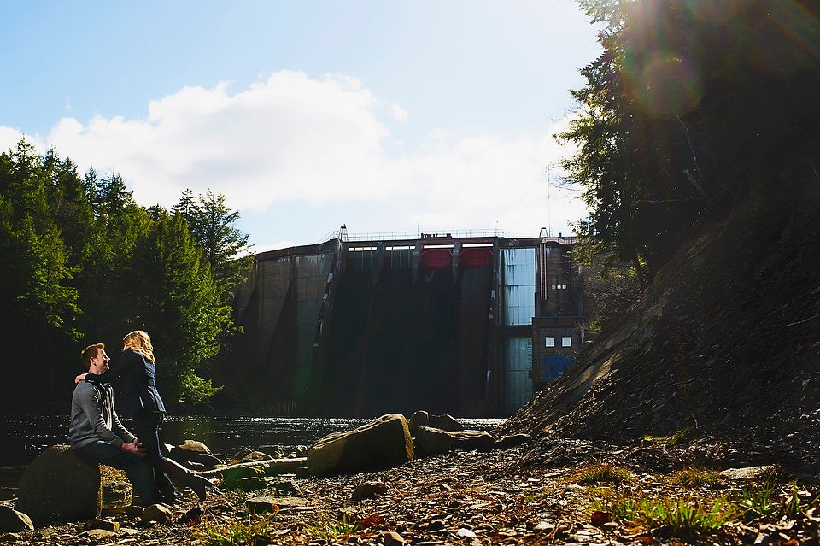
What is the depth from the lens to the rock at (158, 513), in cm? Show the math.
Opposite edges: (143, 511), (171, 515)
True span across the line of sight ≈ 35.5 cm
Span in the image = √((171 − 143)² + (515 − 511)²) = 28 px
Focal length ≈ 620 px
Depth = focal length × true span / span in the image = 620 × 35.5 / 28 = 786.1 cm
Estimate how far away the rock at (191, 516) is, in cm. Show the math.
Opposite edges: (178, 522), (204, 509)
True span across the line of sight ≈ 35.2 cm
Span in the image = √((204 − 178)² + (522 − 509)²) = 29 px
Depth = focal length × true span / span in the image = 620 × 35.2 / 29 = 752.6 cm
